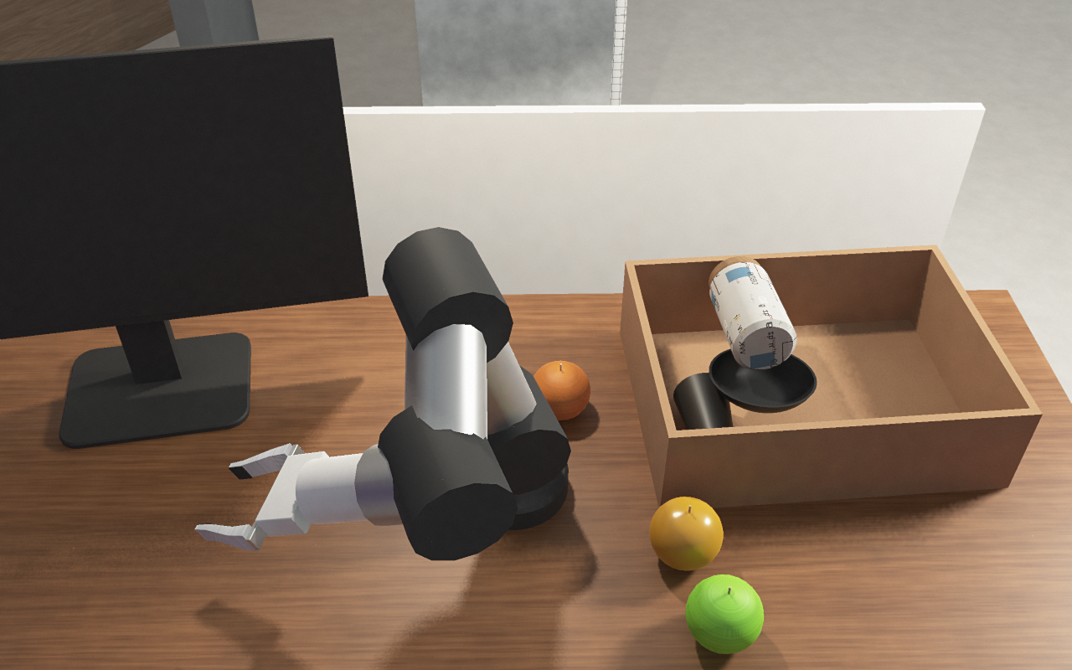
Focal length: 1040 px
The monitor at (171, 219) appears at a camera distance of 44.4 inches.
For point (213, 659) versus the jar at (751, 314), closer to the camera is point (213, 659).
The camera is separated from point (634, 270) by 50.4 inches.
